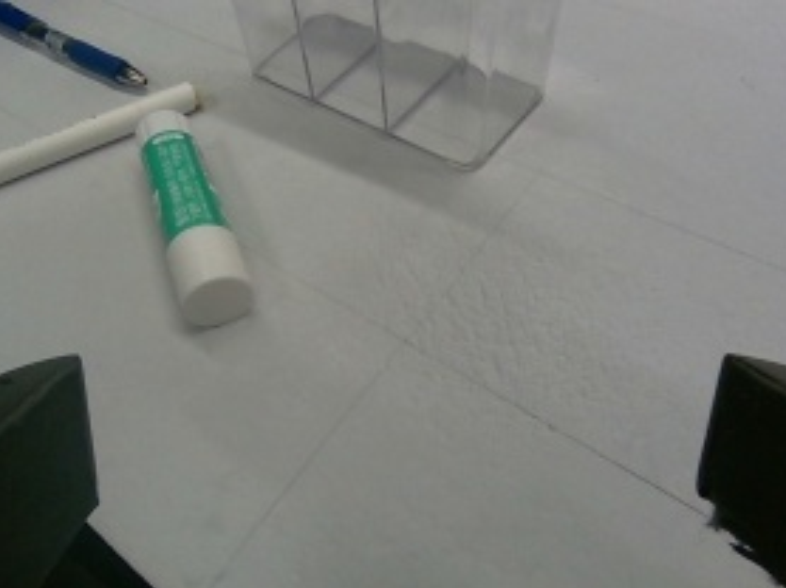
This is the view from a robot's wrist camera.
the glue stick span across = 21 millimetres
viewer distance to the glue stick = 205 millimetres
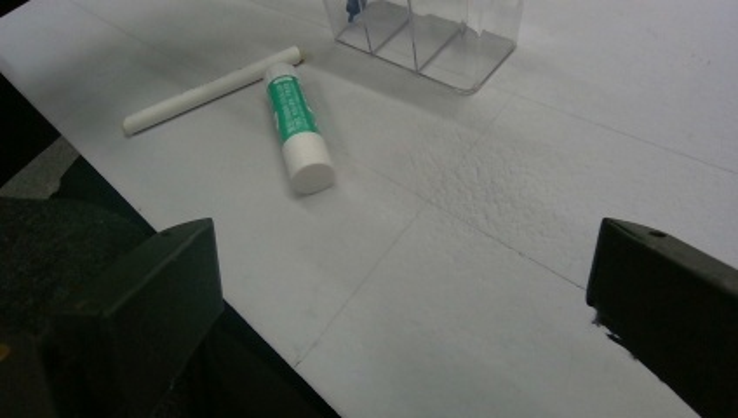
viewer distance to the glue stick at (305, 155) = 209 millimetres
